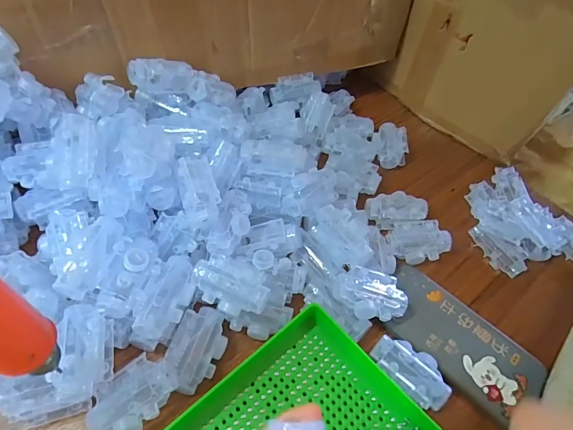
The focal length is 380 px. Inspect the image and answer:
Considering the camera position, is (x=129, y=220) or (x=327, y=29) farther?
(x=327, y=29)

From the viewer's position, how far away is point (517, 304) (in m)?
0.416

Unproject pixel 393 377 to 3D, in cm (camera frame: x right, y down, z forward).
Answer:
(9.1, 13.9, 32.3)

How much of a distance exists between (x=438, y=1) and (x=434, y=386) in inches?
17.65

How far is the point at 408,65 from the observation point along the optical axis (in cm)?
55.6

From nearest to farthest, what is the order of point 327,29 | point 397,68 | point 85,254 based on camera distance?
point 85,254, point 327,29, point 397,68

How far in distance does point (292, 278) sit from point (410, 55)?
0.383m

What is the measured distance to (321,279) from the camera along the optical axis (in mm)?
383

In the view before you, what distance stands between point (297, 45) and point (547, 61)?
29.2cm

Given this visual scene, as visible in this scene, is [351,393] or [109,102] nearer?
[351,393]

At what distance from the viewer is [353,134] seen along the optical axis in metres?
0.515

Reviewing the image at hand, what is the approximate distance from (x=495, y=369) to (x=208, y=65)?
17.85 inches

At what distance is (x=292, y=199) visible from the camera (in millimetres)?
391

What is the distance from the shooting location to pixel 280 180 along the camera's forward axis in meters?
0.409

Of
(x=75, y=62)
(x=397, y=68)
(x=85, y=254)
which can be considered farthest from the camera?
(x=397, y=68)

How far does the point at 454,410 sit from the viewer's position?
331 mm

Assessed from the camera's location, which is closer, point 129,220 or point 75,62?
point 129,220

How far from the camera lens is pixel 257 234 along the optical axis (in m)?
0.392

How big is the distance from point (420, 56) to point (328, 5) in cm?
15.7

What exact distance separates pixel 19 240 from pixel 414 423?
0.404 meters

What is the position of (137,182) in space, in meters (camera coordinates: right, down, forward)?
(-0.136, -0.029, 0.348)

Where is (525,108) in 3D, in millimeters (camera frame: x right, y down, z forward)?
(302, -134, 479)

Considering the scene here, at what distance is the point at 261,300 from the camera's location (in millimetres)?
332
